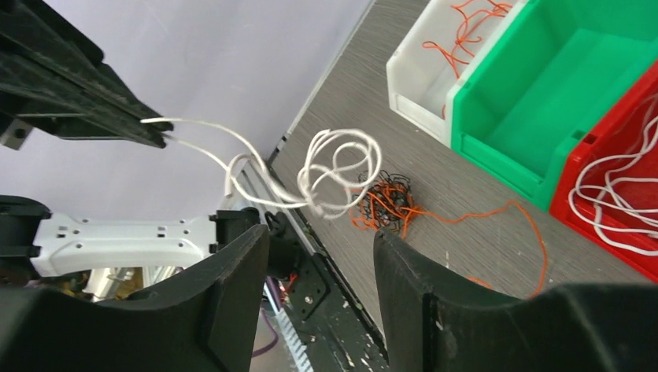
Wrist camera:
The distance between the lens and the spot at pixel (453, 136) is 36 cm.
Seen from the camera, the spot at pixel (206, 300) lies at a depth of 7 cm.
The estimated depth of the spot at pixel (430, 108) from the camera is 45 cm.
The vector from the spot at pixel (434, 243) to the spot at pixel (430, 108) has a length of 18 cm.
